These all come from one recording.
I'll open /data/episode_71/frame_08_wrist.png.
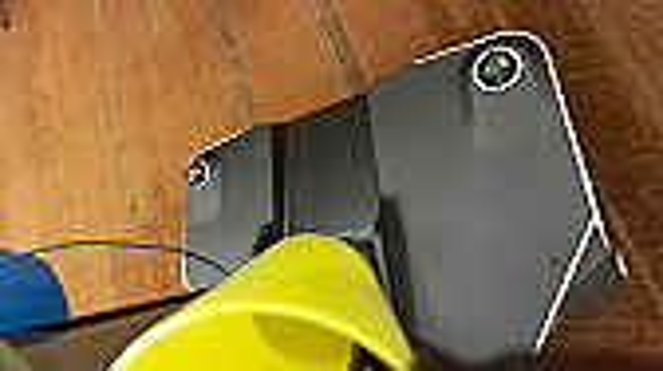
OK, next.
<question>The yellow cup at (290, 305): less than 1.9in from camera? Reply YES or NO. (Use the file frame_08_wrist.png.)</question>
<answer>NO</answer>
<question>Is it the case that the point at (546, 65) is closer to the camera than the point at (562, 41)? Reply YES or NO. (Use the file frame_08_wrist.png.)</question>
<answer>YES</answer>
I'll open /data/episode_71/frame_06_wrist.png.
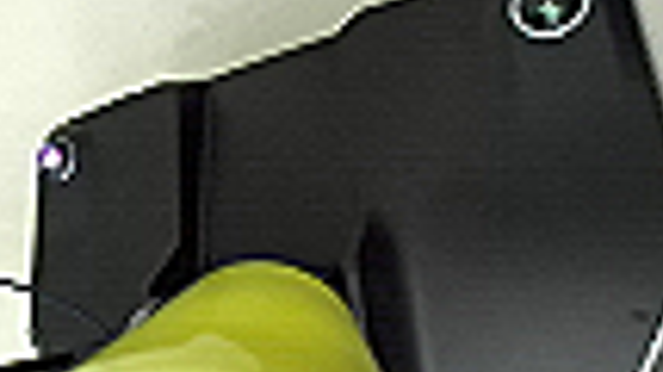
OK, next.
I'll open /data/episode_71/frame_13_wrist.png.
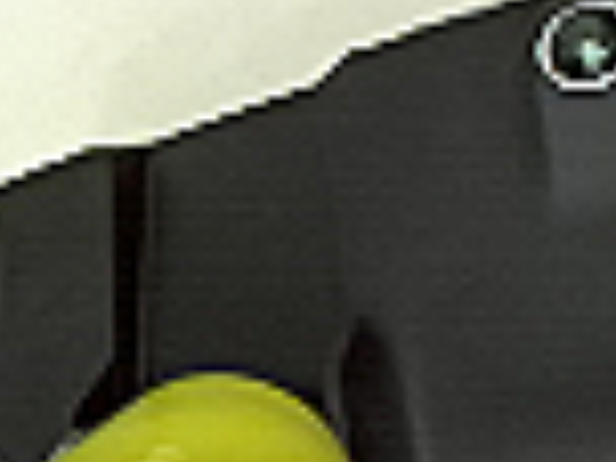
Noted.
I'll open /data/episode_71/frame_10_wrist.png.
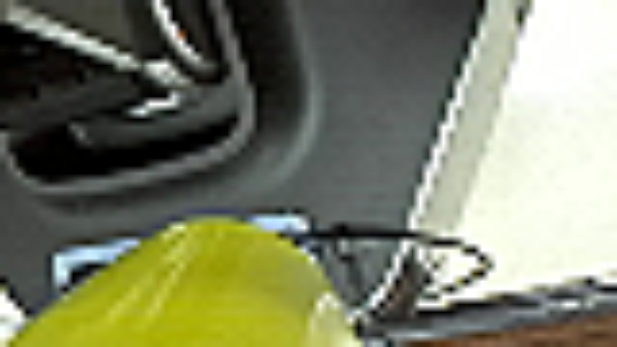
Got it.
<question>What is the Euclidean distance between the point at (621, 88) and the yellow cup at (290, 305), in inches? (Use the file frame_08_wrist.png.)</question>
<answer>29.2in</answer>
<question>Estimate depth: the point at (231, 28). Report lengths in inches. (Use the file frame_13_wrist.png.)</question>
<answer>34.2in</answer>
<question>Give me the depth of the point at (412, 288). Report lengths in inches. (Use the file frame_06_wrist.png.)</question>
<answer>17.3in</answer>
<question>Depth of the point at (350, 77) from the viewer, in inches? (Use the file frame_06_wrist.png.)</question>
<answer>19.7in</answer>
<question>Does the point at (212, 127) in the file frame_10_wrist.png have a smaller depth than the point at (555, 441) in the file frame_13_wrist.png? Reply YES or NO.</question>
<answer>NO</answer>
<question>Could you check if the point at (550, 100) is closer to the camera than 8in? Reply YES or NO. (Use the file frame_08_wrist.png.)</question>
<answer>NO</answer>
